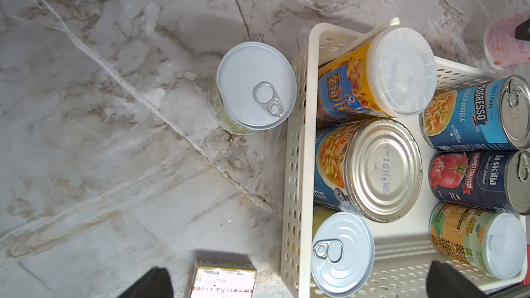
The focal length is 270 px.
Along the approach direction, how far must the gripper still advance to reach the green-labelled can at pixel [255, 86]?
16.6 cm
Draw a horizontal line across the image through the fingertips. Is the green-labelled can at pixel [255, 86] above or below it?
above
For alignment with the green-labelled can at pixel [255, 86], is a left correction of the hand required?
yes
